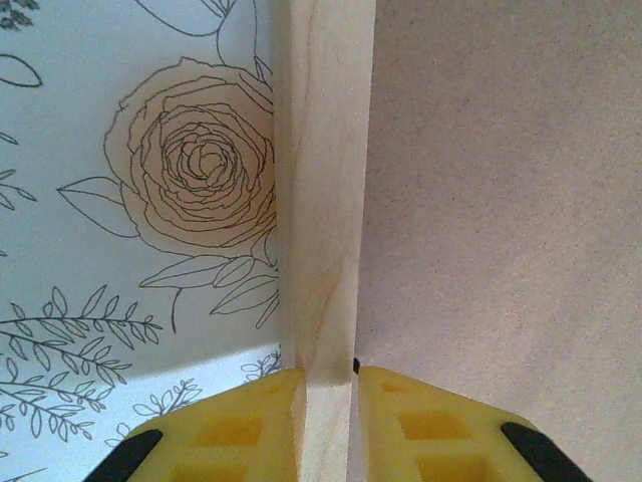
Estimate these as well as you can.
Input: Judge whether the spot at (142, 255) lies more than 0.2 m away from the camera. Yes or no?
Output: No.
Input: Find out if the spot at (474, 43) is farther than 0.2 m from the camera
Yes or no?
Output: No.
Input: between the spot at (530, 158) and the spot at (404, 43) which is further from camera
Answer in a sentence.
Output: In this photo, of the spot at (530, 158) and the spot at (404, 43), the more distant one is the spot at (530, 158).
